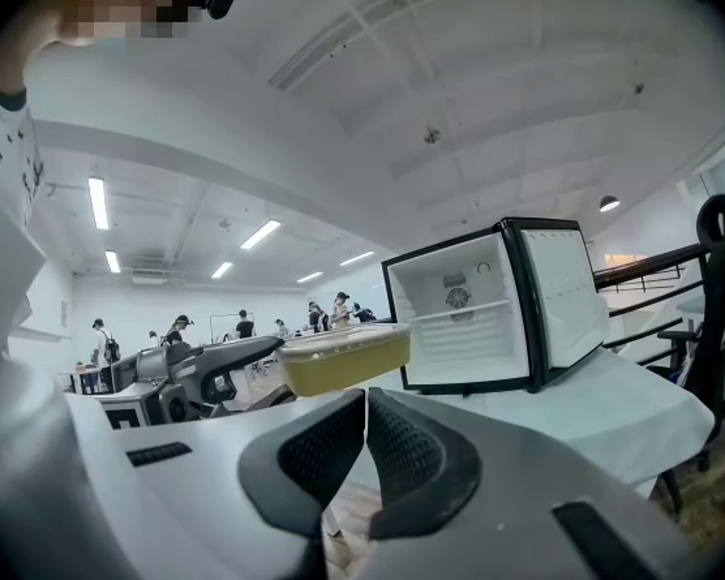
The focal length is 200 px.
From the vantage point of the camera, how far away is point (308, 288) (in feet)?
17.732

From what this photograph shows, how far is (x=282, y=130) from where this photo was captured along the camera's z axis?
4.689 feet

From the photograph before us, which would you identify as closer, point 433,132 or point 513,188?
point 433,132

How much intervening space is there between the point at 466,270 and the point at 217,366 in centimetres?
77.8

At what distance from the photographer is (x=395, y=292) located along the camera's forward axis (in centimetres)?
66.2

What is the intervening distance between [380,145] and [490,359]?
9.416 feet

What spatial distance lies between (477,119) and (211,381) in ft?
10.888

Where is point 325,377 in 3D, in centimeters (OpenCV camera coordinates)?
(-3.4, 8.0, 17.1)

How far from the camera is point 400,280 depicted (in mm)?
714

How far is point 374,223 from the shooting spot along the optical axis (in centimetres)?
248.2

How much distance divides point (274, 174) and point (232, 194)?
2.017 meters

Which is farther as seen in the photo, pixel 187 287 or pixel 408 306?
pixel 187 287

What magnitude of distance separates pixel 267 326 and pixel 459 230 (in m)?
5.139

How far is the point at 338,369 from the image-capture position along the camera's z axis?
176 mm

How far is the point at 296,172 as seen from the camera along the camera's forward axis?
5.025 feet

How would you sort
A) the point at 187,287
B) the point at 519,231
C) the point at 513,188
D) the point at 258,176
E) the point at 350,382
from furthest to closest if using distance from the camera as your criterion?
the point at 187,287
the point at 513,188
the point at 258,176
the point at 519,231
the point at 350,382

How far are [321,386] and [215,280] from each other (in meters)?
5.861

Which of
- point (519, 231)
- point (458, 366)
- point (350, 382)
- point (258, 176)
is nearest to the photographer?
point (350, 382)

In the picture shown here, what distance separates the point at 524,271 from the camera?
40.7 centimetres

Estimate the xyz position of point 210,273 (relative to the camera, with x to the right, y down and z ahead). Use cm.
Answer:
(-396.9, -44.6, 444.9)

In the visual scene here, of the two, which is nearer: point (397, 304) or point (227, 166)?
point (397, 304)

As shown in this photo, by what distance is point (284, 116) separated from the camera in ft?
4.794

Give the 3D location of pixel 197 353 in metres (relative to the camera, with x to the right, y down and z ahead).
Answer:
(-0.154, 0.059, 0.150)
